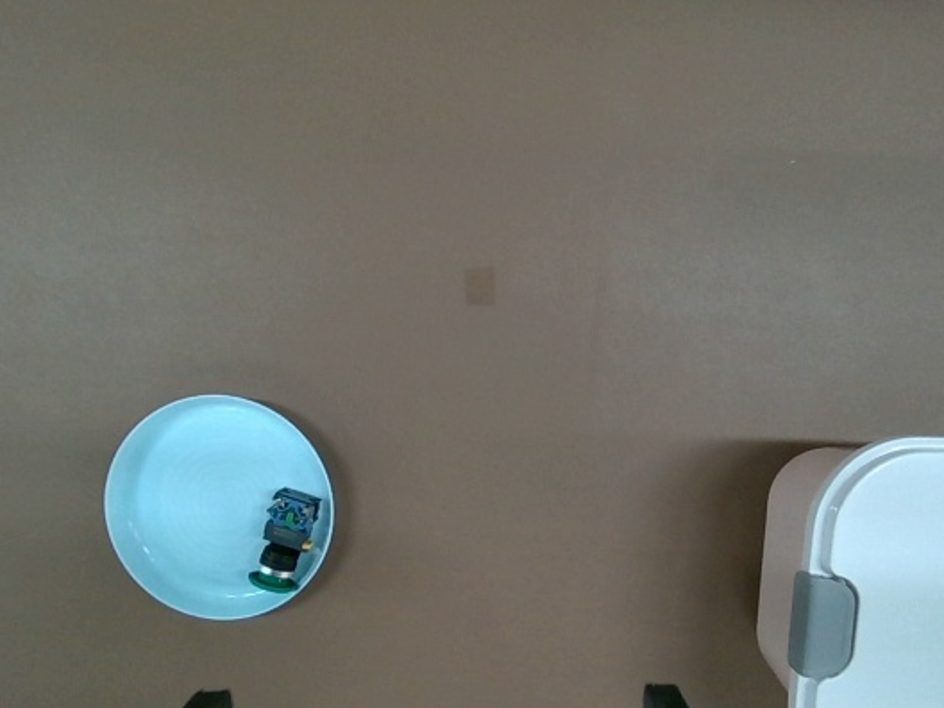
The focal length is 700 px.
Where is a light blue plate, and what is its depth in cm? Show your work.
Position in the image: (197, 472)
Opposite edges: (106, 507), (333, 507)
Size in the image = 333 - 106 = 227 px
Physical size ≈ 18.4 cm
Distance = focal length · physical size / size in the image = 700 · 18.4 / 227 = 56.7 cm
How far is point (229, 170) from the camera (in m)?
0.55
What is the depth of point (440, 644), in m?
0.59
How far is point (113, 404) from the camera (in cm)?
56.8
